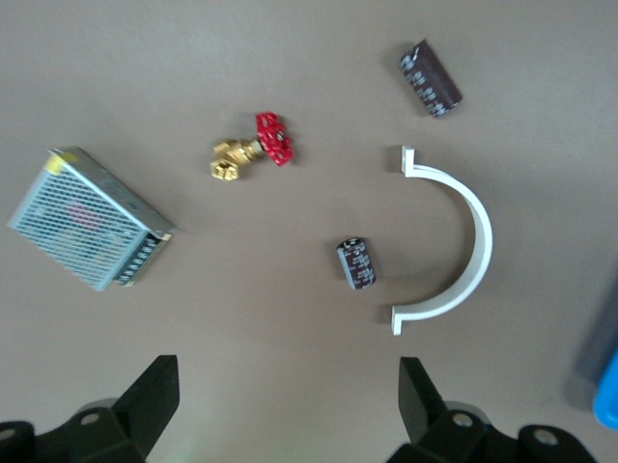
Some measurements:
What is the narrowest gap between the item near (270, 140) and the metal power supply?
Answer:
About 8 centimetres.
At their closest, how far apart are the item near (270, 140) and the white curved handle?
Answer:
About 10 centimetres.
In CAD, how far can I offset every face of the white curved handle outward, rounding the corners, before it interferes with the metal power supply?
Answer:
About 24 centimetres.
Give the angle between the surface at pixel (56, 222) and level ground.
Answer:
About 8°.
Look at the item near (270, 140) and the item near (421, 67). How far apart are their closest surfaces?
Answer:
About 11 centimetres.
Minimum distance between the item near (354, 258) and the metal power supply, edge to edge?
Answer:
About 17 centimetres.
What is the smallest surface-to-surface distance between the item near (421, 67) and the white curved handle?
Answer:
About 3 centimetres.
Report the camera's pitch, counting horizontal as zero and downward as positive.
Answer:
About 71°.
